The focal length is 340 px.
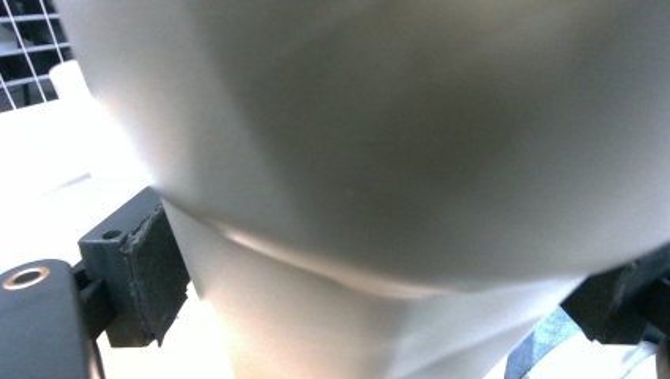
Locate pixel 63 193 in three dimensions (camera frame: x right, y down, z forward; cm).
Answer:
(-24.2, 0.3, 30.3)

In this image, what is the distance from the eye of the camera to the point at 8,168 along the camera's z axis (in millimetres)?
318

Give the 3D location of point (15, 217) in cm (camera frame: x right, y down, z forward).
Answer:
(-25.8, 2.2, 27.4)

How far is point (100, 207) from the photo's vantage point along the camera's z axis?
0.969 ft

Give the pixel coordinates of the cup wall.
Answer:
(380, 196)

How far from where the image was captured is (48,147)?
38.0cm

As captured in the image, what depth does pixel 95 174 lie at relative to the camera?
294 millimetres

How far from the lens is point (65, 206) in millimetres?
291

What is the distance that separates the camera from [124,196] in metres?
0.30

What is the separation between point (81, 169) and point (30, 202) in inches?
2.07

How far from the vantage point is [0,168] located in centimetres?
31.6

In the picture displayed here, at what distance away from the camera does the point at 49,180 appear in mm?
312
